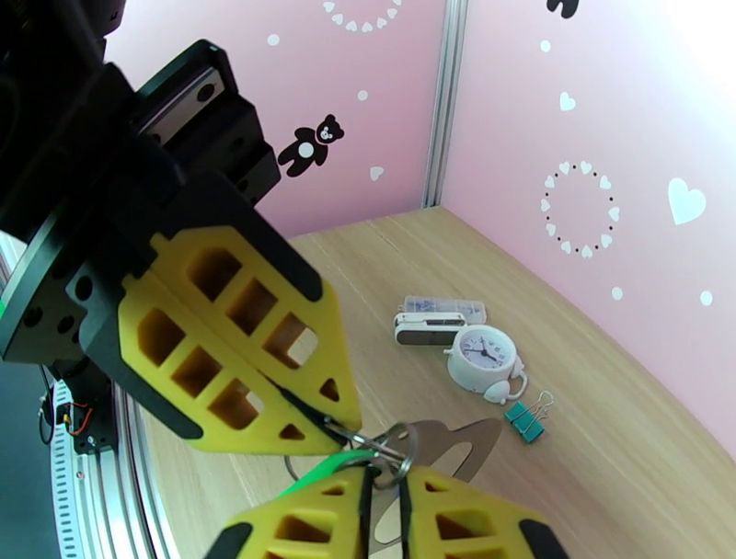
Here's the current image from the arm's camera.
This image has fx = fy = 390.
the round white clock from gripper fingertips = 41.7 cm
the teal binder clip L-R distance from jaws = right 17.0 cm
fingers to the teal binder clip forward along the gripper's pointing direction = 24.7 cm
